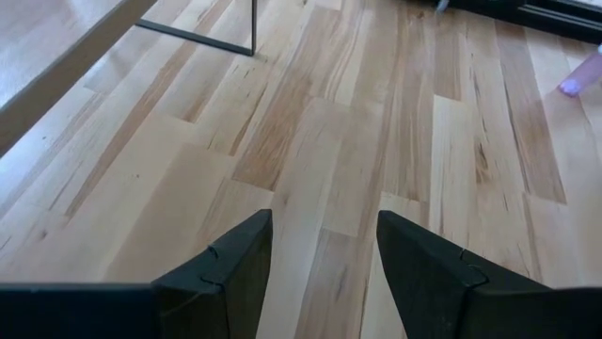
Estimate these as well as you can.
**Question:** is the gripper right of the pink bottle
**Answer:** nope

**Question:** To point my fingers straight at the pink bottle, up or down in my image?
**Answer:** Up, in its own frame.

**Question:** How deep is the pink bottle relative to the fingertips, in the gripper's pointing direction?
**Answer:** About 27.3 cm.

